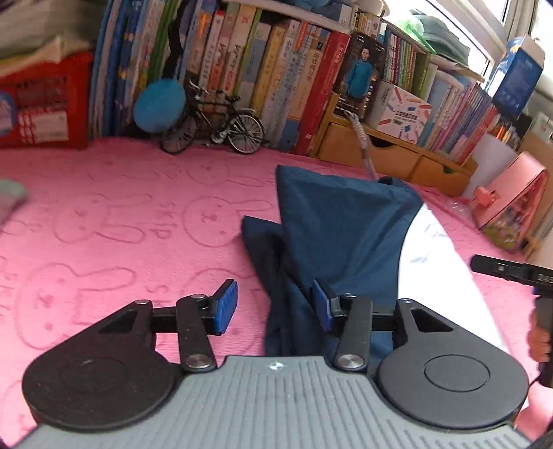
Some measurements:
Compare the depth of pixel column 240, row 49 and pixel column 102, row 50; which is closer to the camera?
pixel column 102, row 50

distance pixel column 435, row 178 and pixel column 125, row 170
approx. 61.9 cm

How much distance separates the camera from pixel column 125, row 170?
approx. 27.2 cm

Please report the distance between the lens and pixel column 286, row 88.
approx. 38.0 cm

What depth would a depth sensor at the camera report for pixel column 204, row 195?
approx. 27.9 cm

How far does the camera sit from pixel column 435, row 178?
approx. 52.6 cm

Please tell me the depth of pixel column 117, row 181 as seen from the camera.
approx. 25.2 cm

